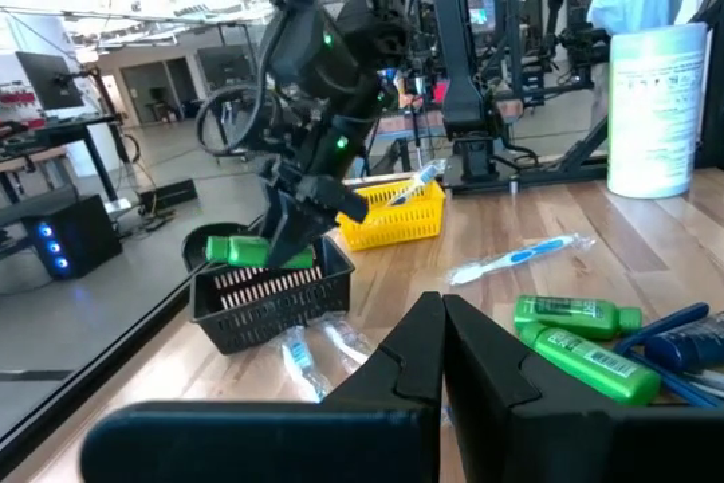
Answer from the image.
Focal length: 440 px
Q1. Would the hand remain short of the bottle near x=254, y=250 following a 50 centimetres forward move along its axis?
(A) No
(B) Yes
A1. (A)

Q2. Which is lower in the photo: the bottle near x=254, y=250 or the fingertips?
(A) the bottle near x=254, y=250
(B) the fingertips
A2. (B)

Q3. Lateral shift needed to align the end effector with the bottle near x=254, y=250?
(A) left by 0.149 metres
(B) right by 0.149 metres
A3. (A)

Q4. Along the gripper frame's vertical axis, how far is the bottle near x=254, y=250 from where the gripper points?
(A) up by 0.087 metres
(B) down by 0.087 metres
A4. (B)

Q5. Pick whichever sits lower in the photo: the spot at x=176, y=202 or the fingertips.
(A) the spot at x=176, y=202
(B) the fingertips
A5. (B)

